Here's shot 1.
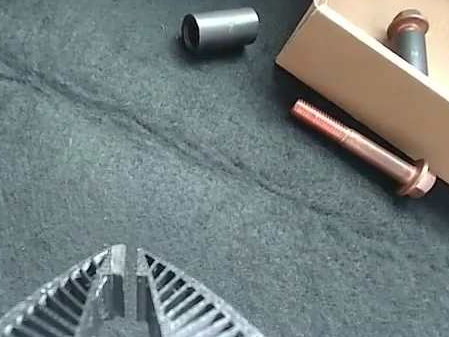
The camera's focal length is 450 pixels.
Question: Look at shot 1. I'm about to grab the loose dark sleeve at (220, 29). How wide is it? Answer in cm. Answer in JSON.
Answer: {"estimate_cm": 1.9}

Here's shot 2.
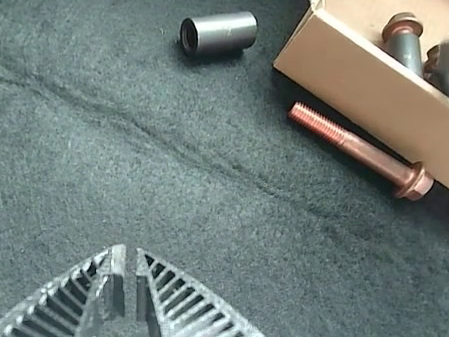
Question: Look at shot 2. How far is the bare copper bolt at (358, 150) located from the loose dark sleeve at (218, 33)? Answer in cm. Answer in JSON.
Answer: {"estimate_cm": 8.9}

